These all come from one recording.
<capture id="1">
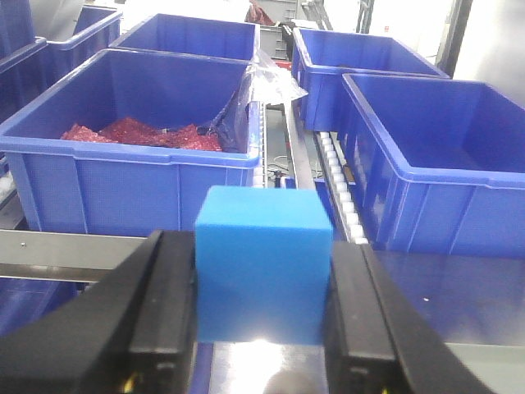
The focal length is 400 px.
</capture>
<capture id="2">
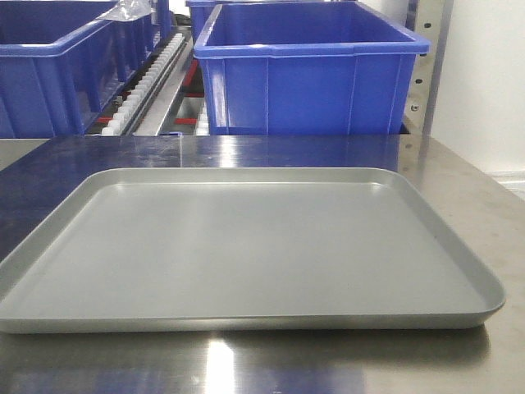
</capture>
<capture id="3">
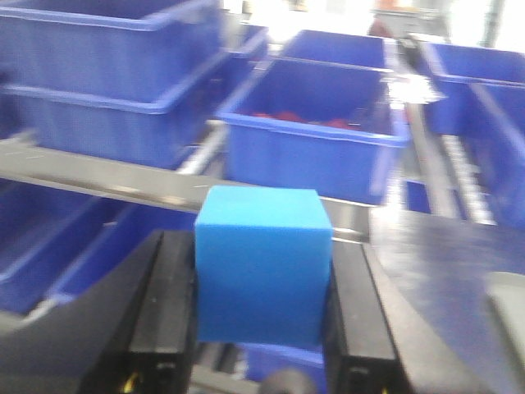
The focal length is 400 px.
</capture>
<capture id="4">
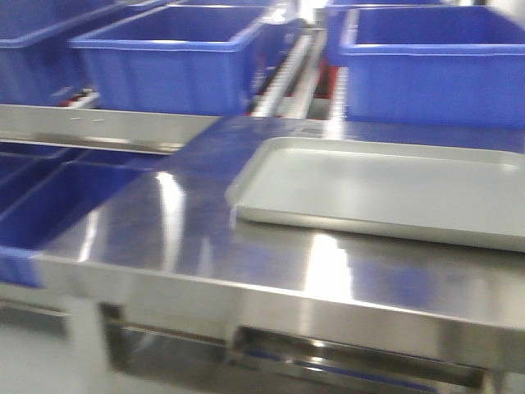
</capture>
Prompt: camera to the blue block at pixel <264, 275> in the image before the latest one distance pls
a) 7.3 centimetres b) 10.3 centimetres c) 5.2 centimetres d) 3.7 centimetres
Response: b

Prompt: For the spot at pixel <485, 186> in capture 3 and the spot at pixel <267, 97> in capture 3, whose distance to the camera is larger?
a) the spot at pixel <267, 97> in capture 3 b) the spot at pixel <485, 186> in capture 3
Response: a

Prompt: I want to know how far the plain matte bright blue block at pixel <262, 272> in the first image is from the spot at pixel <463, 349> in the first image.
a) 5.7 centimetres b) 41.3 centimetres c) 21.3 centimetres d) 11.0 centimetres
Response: b

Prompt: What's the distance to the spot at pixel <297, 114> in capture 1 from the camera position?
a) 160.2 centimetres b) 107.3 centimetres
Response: b

